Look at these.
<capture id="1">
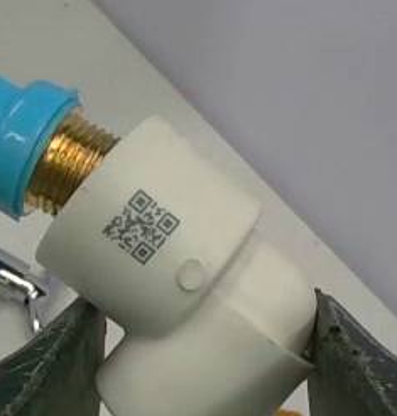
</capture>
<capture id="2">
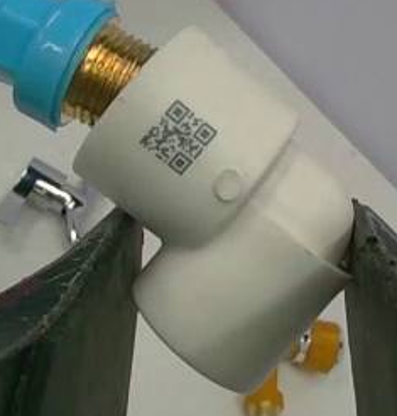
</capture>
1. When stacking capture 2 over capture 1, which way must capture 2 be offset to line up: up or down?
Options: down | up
down
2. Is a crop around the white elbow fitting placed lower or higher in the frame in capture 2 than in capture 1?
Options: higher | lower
higher
